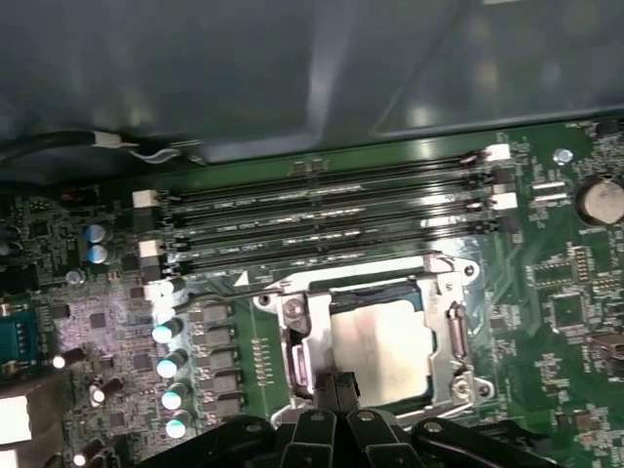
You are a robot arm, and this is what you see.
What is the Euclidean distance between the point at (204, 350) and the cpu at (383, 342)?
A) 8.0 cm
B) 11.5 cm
A) 8.0 cm
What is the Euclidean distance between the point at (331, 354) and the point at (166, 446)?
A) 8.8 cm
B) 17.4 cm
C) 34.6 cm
A) 8.8 cm
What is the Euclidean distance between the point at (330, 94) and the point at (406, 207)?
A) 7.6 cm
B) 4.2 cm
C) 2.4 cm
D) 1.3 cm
A) 7.6 cm
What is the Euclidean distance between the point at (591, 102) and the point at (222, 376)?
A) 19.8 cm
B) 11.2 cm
A) 19.8 cm
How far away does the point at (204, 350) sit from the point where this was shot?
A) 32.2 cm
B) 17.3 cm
B) 17.3 cm
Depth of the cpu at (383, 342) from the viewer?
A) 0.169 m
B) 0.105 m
A) 0.169 m
